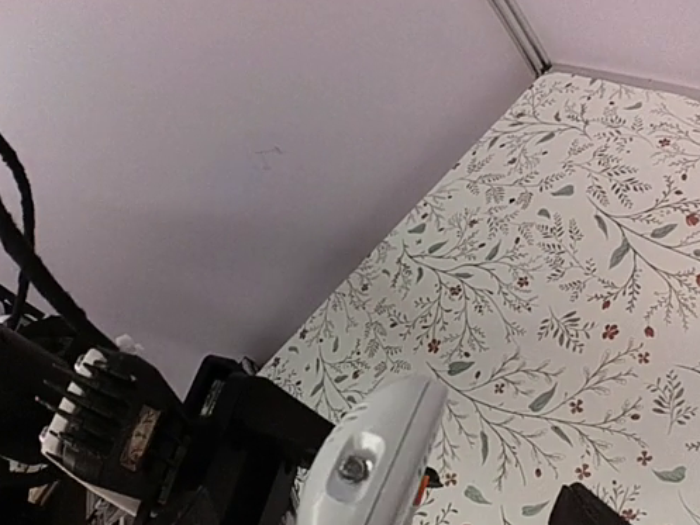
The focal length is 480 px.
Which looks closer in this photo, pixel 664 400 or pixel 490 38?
pixel 664 400

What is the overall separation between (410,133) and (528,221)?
0.272 meters

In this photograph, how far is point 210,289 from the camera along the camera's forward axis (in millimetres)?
733

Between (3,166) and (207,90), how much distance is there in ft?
1.024

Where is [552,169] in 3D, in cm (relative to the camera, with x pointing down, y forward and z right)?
(-12.3, 58.3, 26.4)

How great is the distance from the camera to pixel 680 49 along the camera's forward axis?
468 millimetres

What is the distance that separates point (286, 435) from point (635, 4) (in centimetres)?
63.0

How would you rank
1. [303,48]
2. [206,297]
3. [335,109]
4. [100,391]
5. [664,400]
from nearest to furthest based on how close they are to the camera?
[100,391]
[664,400]
[303,48]
[335,109]
[206,297]

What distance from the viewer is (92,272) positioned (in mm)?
650

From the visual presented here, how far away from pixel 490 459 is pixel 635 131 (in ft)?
1.423

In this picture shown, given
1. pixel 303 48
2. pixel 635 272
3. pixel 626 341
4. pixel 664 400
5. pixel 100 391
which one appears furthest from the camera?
pixel 303 48

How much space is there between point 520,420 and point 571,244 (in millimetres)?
206

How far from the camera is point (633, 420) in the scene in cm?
34.3

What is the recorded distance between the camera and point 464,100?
75.7cm

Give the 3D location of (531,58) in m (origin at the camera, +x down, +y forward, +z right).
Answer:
(-0.362, 0.755, 0.316)

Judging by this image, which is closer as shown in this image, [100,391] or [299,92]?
[100,391]

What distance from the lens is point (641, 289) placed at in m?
0.407

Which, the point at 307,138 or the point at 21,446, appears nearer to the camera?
the point at 21,446

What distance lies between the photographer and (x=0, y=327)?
0.165 metres

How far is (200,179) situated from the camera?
661 mm

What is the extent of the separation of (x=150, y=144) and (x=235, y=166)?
12.9cm

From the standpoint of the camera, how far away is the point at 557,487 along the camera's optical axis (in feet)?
1.161

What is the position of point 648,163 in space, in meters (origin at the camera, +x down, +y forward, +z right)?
(-0.117, 0.478, 0.346)
